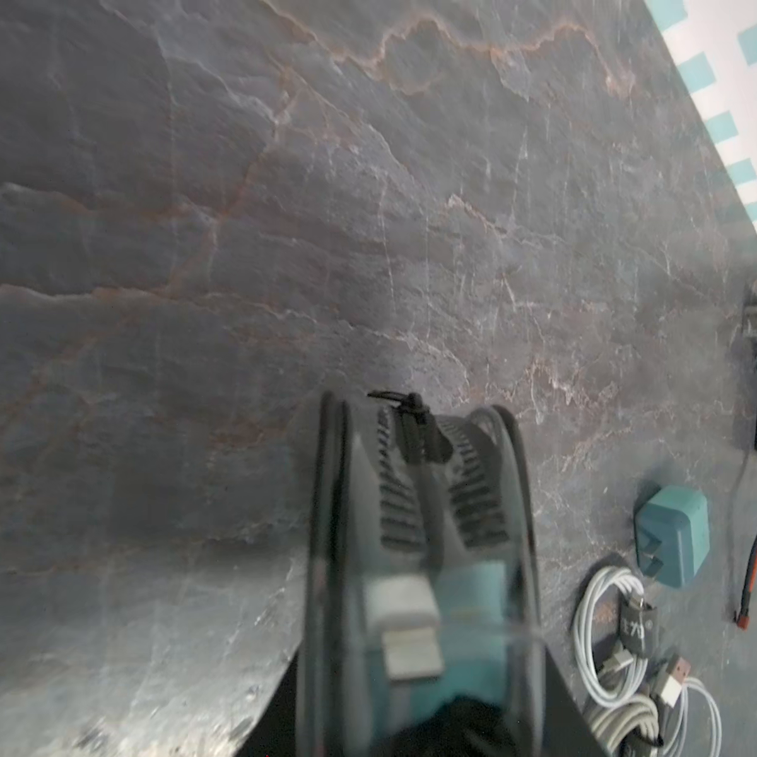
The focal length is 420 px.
How far is the teal charger located at (472, 628) from where the fingertips are (m)? Format: JSON
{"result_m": 0.047}
